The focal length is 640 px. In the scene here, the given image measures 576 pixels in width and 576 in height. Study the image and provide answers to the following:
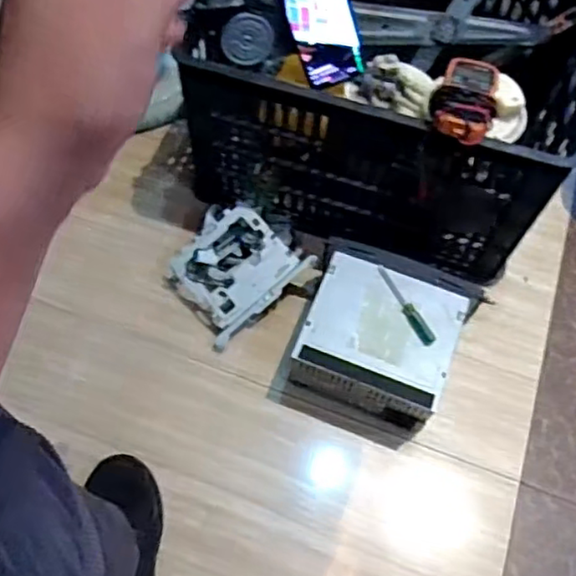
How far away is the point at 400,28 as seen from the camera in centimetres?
86.1

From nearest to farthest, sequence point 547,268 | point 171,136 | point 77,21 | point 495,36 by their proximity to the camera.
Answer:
point 77,21 < point 495,36 < point 547,268 < point 171,136

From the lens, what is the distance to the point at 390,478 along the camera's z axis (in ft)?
2.681

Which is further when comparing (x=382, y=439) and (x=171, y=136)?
(x=171, y=136)

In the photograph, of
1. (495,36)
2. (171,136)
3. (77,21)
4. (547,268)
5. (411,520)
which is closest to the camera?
(77,21)

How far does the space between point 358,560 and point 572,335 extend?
0.442 m

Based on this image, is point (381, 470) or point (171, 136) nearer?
point (381, 470)

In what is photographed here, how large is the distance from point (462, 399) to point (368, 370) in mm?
171

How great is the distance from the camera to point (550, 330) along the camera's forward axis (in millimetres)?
932

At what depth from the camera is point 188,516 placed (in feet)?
2.555

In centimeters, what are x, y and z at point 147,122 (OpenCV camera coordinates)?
(-23.7, -27.9, 108.0)

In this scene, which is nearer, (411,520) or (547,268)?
(411,520)

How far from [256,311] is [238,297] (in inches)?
1.23

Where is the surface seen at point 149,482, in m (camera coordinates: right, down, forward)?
(-0.166, 0.233, 0.778)

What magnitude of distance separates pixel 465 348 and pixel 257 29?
0.505 metres

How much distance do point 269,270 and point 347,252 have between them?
0.114m

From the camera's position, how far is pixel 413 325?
792 millimetres

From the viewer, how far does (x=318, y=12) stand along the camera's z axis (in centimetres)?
79.0

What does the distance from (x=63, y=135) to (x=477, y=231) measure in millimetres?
721

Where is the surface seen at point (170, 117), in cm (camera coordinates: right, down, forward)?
(-20.3, -29.6, 111.2)

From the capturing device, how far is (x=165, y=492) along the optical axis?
781 mm

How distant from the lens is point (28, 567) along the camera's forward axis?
13.38 inches

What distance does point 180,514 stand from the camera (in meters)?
0.777
